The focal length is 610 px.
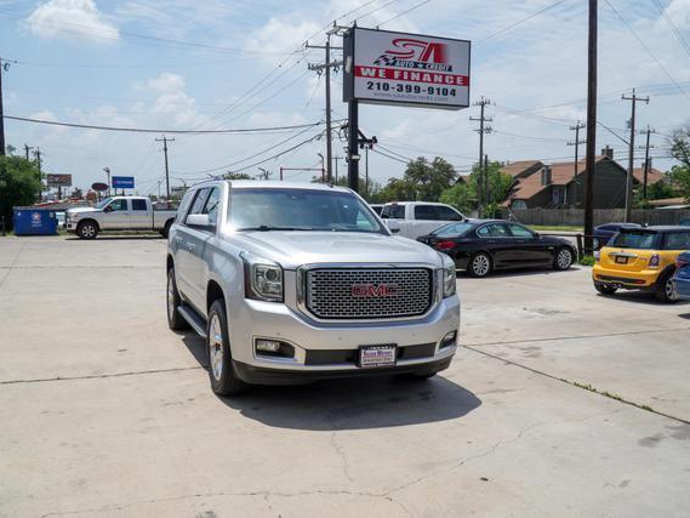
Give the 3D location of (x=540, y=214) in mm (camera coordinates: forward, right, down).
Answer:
(67448, 21442, -4930)

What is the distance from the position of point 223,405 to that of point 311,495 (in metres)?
1.76

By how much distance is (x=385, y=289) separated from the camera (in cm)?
490

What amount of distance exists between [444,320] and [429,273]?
0.42 metres

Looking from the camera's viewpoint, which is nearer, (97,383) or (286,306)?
(286,306)

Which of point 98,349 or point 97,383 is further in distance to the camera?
point 98,349

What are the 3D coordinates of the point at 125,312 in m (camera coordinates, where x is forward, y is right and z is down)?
(9.54, -3.47, 0.84)

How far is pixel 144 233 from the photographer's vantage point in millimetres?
34807

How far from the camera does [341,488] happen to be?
3688 mm

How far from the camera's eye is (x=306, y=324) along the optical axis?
464 cm

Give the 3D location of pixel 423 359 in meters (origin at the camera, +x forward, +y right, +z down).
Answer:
(5.04, 0.65, 0.83)

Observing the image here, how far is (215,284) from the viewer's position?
18.3 feet

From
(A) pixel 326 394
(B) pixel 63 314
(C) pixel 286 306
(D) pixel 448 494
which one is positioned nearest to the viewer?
(D) pixel 448 494

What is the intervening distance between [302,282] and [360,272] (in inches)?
18.6

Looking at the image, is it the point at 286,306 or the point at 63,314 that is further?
the point at 63,314

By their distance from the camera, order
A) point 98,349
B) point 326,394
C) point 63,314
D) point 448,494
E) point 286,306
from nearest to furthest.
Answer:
point 448,494
point 286,306
point 326,394
point 98,349
point 63,314

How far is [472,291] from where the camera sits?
1252cm

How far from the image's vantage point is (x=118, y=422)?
4.71 metres

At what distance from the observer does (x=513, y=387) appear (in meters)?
5.85

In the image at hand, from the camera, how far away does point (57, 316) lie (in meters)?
9.07

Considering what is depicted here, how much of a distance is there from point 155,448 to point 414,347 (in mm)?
2118

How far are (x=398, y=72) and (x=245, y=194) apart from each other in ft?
67.3

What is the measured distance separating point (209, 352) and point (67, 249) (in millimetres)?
19066
